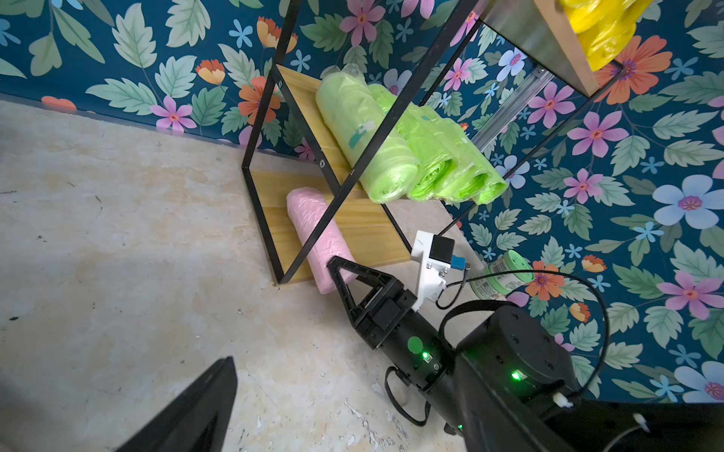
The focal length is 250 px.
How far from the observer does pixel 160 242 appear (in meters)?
0.295

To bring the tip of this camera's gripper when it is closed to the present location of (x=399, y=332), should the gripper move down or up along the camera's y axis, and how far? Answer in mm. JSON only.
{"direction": "down", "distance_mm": 43}

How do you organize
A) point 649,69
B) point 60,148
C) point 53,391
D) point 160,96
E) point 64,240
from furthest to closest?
point 649,69, point 160,96, point 60,148, point 64,240, point 53,391

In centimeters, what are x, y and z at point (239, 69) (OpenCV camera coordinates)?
(-17.6, -23.8, 40.3)

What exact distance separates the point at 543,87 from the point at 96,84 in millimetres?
902

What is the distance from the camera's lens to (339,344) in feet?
1.082

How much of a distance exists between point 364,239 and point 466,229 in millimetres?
474

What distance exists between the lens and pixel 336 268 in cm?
28.8

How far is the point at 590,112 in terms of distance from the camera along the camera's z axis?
1.875 ft

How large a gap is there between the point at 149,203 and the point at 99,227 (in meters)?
0.056

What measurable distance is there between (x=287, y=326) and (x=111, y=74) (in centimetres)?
40.5

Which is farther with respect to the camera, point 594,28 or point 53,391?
point 594,28

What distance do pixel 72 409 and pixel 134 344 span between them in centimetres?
5.2

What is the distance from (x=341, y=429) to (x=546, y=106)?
2.600 ft

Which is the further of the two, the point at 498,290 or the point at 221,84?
the point at 498,290

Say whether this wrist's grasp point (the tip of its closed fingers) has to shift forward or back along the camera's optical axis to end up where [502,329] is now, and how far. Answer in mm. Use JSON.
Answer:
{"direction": "forward", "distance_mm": 104}

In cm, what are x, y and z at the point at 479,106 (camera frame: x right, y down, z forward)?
(34.1, -29.8, 66.1)

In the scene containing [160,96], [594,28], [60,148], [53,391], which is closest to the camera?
[53,391]

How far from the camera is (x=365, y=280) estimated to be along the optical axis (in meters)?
0.279

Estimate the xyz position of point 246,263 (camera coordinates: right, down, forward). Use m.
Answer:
(-0.135, 0.044, 0.332)

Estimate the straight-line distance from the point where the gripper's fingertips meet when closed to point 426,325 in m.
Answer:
0.178

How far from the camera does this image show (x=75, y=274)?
23.9 cm

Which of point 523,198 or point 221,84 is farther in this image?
point 523,198

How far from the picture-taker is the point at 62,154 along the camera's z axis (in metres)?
0.299

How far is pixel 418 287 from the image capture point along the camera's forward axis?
0.267 meters

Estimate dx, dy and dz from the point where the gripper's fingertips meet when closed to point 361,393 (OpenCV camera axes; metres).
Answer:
(0.014, 0.138, 0.211)

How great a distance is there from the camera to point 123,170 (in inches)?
12.78
